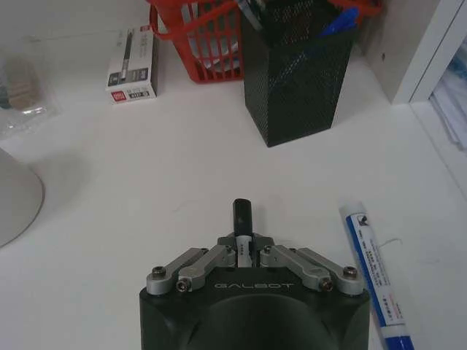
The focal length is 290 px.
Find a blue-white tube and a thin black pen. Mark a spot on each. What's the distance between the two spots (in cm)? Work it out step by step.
Blue-white tube: at (373, 273), depth ≈ 20.3 cm
Thin black pen: at (241, 213), depth ≈ 22.1 cm
Difference in the image plane ≈ 10.2 cm
Depth difference = 22.1 - 20.3 = 1.8 cm
Total distance = √(difference in the image plane² + depth difference²) = √(10.2² + 1.8²) = 10.4 cm
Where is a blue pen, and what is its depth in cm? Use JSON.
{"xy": [341, 20], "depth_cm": 21.2}
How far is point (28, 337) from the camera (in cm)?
21.4
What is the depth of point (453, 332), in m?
0.187
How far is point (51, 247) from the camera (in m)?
0.255
